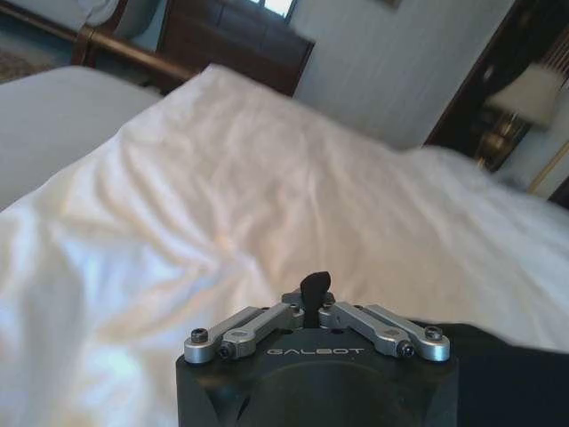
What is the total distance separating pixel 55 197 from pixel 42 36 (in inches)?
127.85

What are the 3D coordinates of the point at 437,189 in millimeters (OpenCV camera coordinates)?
(554, -106, 1277)

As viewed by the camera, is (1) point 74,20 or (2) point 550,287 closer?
(2) point 550,287

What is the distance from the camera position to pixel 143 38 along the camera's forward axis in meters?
3.088

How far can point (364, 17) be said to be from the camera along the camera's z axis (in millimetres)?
3146

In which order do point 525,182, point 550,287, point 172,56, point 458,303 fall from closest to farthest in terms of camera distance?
point 458,303 < point 550,287 < point 525,182 < point 172,56

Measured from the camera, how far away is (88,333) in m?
0.325

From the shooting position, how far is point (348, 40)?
10.614ft

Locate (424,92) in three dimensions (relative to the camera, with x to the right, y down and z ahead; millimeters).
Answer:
(1391, -1267, 3509)

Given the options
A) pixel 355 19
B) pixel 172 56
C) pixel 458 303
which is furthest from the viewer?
pixel 355 19

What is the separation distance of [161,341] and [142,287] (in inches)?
2.98

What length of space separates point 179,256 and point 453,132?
12.095 ft

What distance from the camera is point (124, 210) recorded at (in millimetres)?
465

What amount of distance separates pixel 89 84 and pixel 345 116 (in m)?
2.729

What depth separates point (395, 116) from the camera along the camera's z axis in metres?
3.614

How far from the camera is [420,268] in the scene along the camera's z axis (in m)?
0.703

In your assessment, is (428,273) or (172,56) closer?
(428,273)

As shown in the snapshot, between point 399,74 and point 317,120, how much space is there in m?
2.412

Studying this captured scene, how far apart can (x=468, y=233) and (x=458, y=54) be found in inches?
122.76

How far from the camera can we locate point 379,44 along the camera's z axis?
10.725 ft

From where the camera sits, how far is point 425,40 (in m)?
3.266

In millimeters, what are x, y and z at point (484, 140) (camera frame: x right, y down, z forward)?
(1403, -557, 2459)

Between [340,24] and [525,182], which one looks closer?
[525,182]
